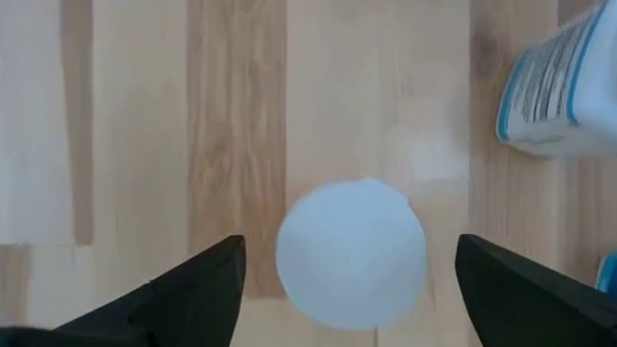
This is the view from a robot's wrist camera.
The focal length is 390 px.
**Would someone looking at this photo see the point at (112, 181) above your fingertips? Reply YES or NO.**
YES.

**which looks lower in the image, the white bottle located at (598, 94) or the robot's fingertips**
In the image, the robot's fingertips appear lower than the white bottle located at (598, 94).

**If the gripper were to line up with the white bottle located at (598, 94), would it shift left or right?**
The answer is right.

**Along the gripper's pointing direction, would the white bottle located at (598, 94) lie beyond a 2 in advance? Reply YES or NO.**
NO

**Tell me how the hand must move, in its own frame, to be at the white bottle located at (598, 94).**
Shift 7.9 cm right, 4.0 cm up and 3.0 cm forward.

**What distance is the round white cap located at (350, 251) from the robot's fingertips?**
0.4 cm from the fingertips.

